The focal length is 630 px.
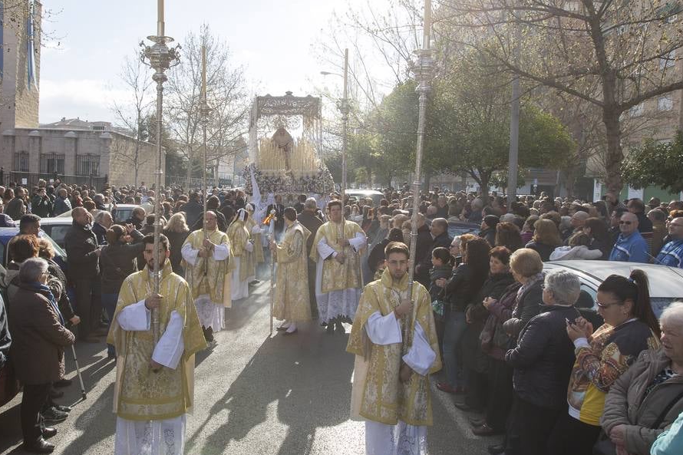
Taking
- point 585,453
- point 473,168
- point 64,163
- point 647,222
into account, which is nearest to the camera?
point 585,453

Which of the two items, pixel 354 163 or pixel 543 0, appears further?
pixel 354 163

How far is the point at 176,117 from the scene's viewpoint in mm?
31211

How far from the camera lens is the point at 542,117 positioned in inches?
785

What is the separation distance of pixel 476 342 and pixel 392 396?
6.19ft

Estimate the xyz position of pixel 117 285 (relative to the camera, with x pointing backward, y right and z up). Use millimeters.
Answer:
(-8074, -2946, -758)

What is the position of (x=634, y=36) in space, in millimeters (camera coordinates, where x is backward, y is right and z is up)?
(-12200, 5458, 3593)

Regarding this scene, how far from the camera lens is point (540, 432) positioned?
4188mm

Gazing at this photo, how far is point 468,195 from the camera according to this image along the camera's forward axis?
24688 millimetres

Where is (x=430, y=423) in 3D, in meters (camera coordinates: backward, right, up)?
(-4.67, 0.64, -1.42)

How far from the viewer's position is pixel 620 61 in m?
12.3

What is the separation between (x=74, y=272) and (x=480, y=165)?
13.9 metres

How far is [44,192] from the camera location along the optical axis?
15927 mm

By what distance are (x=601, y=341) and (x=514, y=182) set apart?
504 inches

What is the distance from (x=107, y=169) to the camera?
3005 cm

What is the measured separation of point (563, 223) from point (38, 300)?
340 inches

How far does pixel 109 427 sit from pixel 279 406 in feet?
5.28

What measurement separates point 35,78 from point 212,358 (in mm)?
30156

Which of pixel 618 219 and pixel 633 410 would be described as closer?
pixel 633 410

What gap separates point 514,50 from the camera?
1301 centimetres

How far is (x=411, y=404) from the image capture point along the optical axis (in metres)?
4.65

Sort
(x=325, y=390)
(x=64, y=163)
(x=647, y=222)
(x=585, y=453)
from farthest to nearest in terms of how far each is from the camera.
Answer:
(x=64, y=163)
(x=647, y=222)
(x=325, y=390)
(x=585, y=453)
